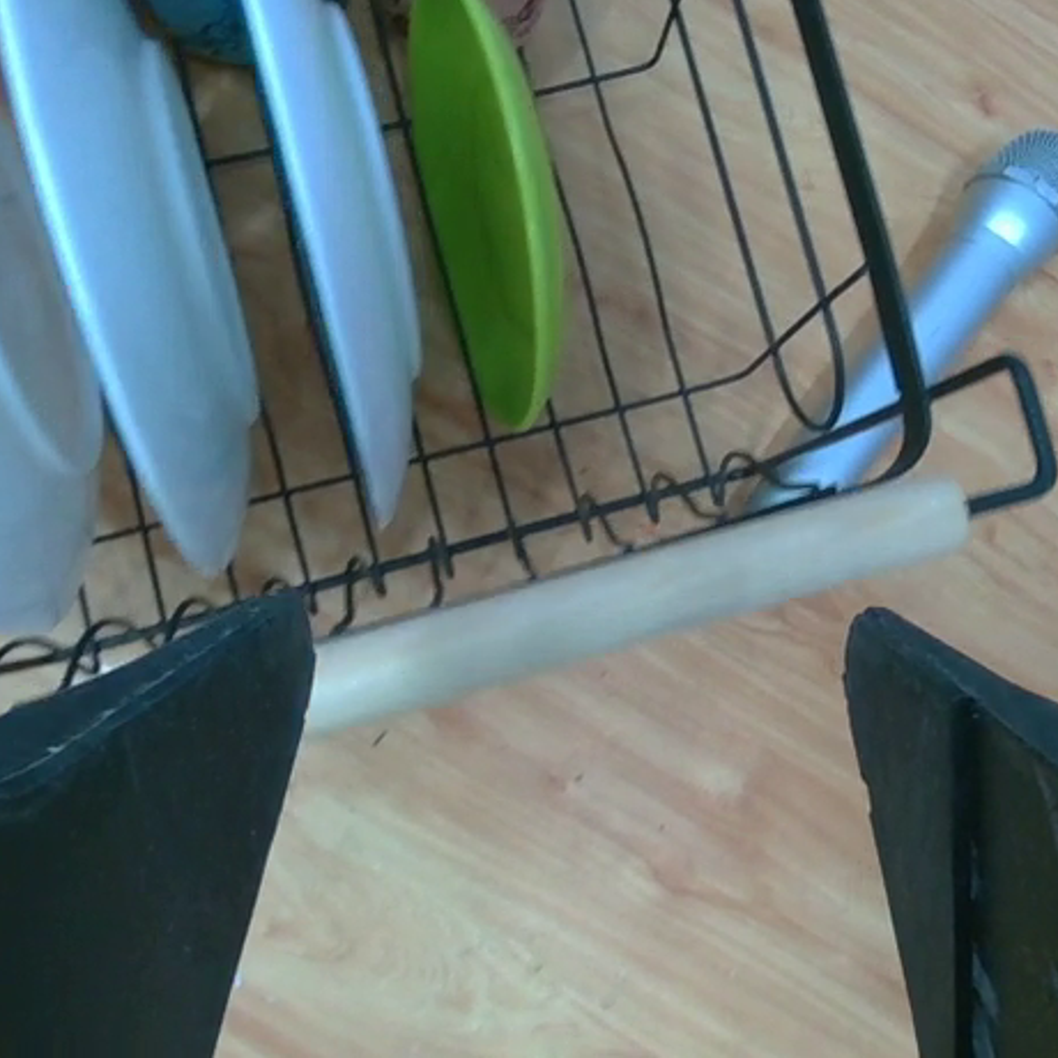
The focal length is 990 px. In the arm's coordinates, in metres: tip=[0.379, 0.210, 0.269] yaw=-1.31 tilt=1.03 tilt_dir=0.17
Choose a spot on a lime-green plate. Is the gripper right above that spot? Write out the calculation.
Lime-green plate: pixel (477, 127)
Going straight down, the gripper lands at: (550, 625)
Error right in the image ≈ -0.019 m
Error up in the image ≈ 0.151 m
Image right, in the arm's axes = (cos(yaw), sin(yaw)) = (cos(-1.31), sin(-1.31)) = (0.258, -0.966)
Image up, in the arm's axes = (-sin(yaw), cos(yaw)) = (0.966, 0.258)
Move = error right × image right + error up × image up = -0.019 × (0.258, -0.966) + 0.151 × (0.966, 0.258) = (0.141, 0.057) m
New position = tip + move = (0.379, 0.210) + (0.141, 0.057) = (0.520, 0.267) m
Distance to move = √(0.141² + 0.057²) = 0.152 m
Lined up (within 0.02 m)? 0.152 ≥ 0.02, so no
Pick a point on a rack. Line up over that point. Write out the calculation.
Rack: pixel (734, 263)
Going straight down, the gripper lands at: (550, 625)
Error right in the image ≈ 0.091 m
Error up in the image ≈ 0.158 m
Image right, in the arm's axes = (cos(yaw), sin(yaw)) = (cos(-1.31), sin(-1.31)) = (0.258, -0.966)
Image up, in the arm's axes = (-sin(yaw), cos(yaw)) = (0.966, 0.258)
Move = error right × image right + error up × image up = 0.091 × (0.258, -0.966) + 0.158 × (0.966, 0.258) = (0.176, -0.047) m
New position = tip + move = (0.379, 0.210) + (0.176, -0.047) = (0.555, 0.163) m
Distance to move = √(0.176² + (-0.047)²) = 0.182 m
Lined up already (within 0.02 m)? 0.182 ≥ 0.02, so no
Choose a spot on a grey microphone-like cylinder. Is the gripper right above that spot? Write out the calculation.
Grey microphone-like cylinder: pixel (1026, 194)
Going straight down, the gripper lands at: (550, 625)
Error right in the image ≈ 0.200 m
Error up in the image ≈ 0.174 m
Image right, in the arm's axes = (cos(yaw), sin(yaw)) = (cos(-1.31), sin(-1.31)) = (0.258, -0.966)
Image up, in the arm's axes = (-sin(yaw), cos(yaw)) = (0.966, 0.258)
Move = error right × image right + error up × image up = 0.200 × (0.258, -0.966) + 0.174 × (0.966, 0.258) = (0.220, -0.148) m
New position = tip + move = (0.379, 0.210) + (0.220, -0.148) = (0.599, 0.062) m
Distance to move = √(0.220² + (-0.148)²) = 0.265 m
Lined up (within 0.02 m)? 0.265 ≥ 0.02, so no
